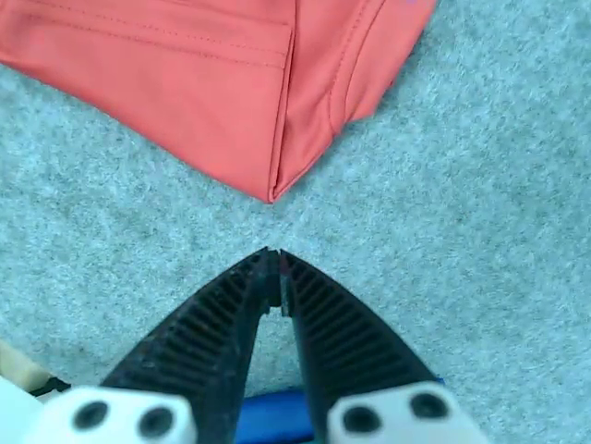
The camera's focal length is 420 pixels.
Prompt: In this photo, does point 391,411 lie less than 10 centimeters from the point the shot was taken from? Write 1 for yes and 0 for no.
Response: 1

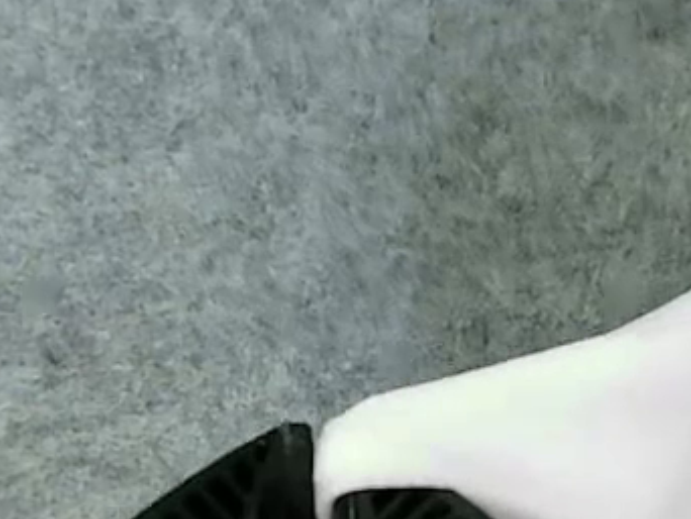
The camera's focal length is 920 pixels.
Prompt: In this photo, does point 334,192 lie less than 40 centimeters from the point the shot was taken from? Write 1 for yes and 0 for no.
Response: 1

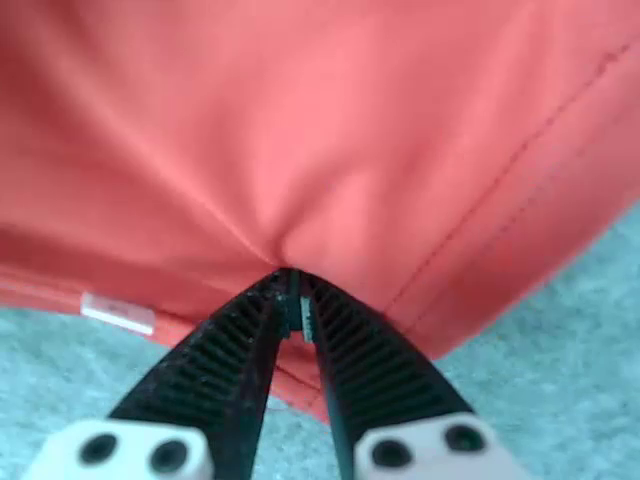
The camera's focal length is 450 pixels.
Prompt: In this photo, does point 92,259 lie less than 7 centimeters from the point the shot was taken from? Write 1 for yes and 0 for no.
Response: 0

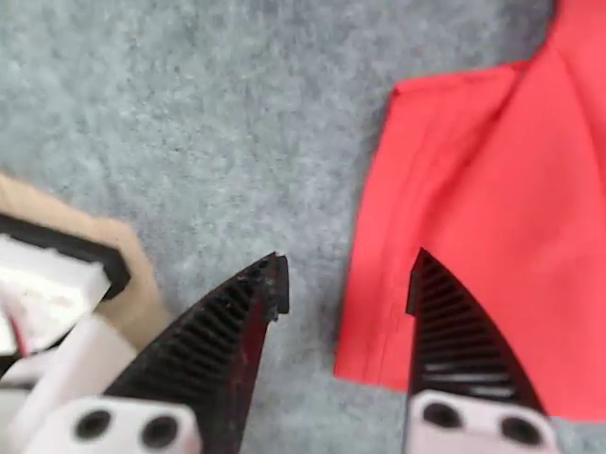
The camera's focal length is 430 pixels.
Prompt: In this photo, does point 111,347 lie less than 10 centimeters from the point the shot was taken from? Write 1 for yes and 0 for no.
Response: 0

